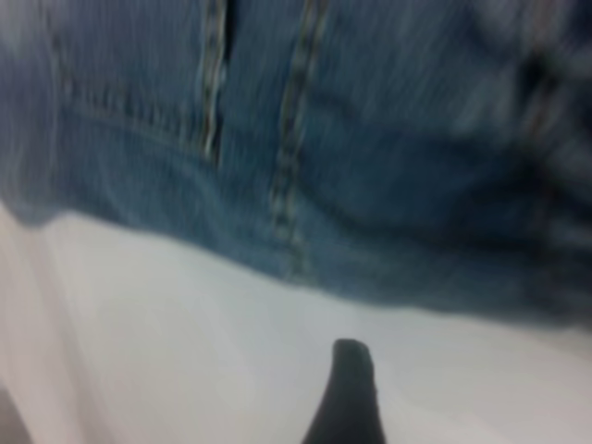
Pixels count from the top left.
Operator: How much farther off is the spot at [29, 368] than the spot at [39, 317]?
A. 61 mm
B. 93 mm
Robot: B
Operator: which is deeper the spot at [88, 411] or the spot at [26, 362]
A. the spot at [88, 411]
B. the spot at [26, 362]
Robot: B
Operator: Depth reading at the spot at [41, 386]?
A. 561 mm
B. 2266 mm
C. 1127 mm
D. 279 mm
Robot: A
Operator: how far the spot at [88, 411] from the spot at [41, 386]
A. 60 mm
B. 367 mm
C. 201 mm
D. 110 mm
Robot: D
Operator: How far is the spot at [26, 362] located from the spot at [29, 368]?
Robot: 9 mm
